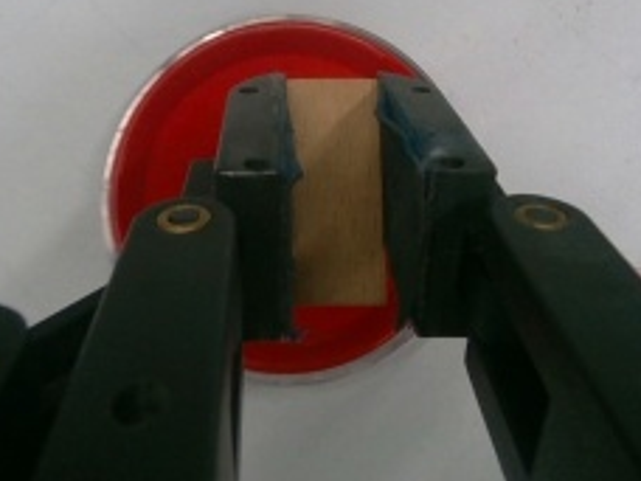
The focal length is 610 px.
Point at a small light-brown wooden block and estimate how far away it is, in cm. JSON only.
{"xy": [338, 195], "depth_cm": 10.0}
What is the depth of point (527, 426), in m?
0.070
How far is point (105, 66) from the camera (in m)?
0.153
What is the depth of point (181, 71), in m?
0.135
